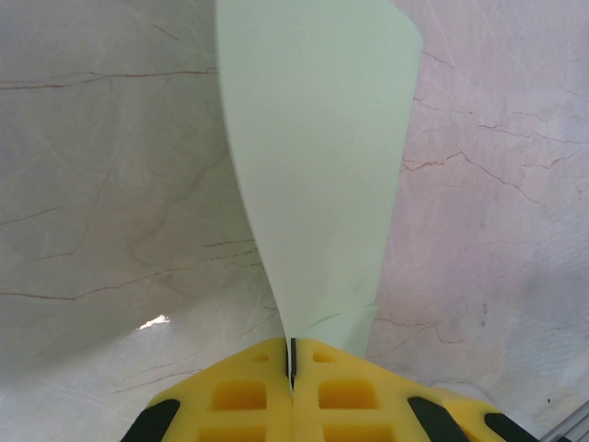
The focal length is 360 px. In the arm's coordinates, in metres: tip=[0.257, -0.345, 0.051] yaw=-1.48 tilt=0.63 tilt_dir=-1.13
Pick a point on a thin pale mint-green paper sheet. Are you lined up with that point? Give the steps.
Thin pale mint-green paper sheet: at (317, 74)
Spot straight below the gripper: (237, 310)
Offset right in the picture ≈ 0.032 m
Offset up in the picture ≈ 0.074 m
Picture right, in the arm's axes = (cos(yaw), sin(yaw)) = (cos(-1.48), sin(-1.48)) = (0.091, -0.996)
Picture up, in the arm's axes = (-sin(yaw), cos(yaw)) = (0.996, 0.091)
Move = offset right × picture right + offset up × picture up = 0.032 × (0.091, -0.996) + 0.074 × (0.996, 0.091) = (0.077, -0.025) m
Target = tip + move = (0.257, -0.345) + (0.077, -0.025) = (0.334, -0.370) m
Length of the move = √(0.077² + (-0.025)²) = 0.081 m
Lined up (within 0.02 m)? 0.081 ≥ 0.02, so no
